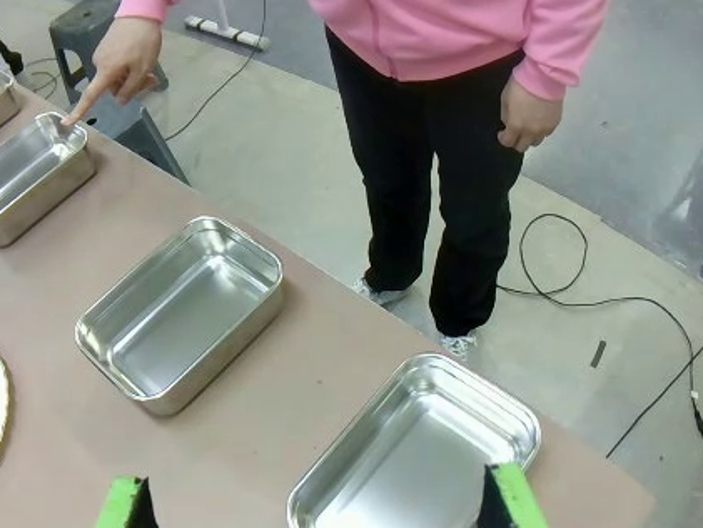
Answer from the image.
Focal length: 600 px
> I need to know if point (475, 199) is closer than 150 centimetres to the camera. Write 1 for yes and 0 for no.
1
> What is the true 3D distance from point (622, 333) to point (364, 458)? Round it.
130 centimetres or so.
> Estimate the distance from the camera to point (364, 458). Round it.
Close to 47 centimetres.
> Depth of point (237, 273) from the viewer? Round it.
Point (237, 273) sits about 60 centimetres away.
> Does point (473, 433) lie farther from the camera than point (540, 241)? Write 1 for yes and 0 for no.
0
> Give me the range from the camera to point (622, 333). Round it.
154 centimetres, roughly.
